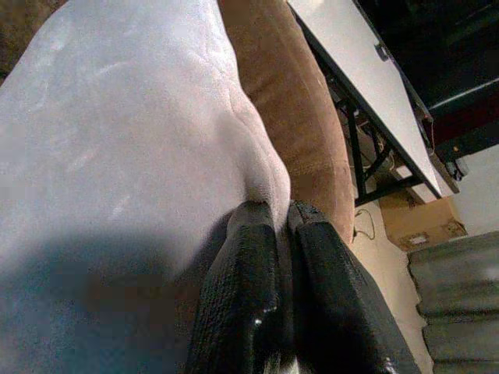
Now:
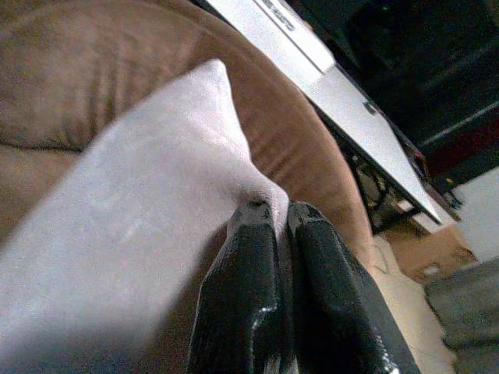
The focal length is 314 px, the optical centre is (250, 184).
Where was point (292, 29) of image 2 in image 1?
out of view
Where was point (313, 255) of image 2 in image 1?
on the gripper
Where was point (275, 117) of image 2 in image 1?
[244, 34]
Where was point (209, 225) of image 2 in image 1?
moved
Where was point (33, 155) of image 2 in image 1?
out of view
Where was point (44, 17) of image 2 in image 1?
out of view
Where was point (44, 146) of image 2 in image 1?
out of view
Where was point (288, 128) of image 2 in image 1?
[261, 54]
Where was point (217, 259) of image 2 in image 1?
on the gripper
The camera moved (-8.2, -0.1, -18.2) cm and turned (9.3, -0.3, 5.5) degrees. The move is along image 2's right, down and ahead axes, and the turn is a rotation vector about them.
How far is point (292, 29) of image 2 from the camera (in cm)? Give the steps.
Same point in image 1: out of view, so can't triangulate
Estimated depth ≈ 108.9 cm
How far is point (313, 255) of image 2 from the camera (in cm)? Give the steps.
Same point in image 1: it moves with the camera, so can't triangulate
Estimated depth ≈ 6.7 cm
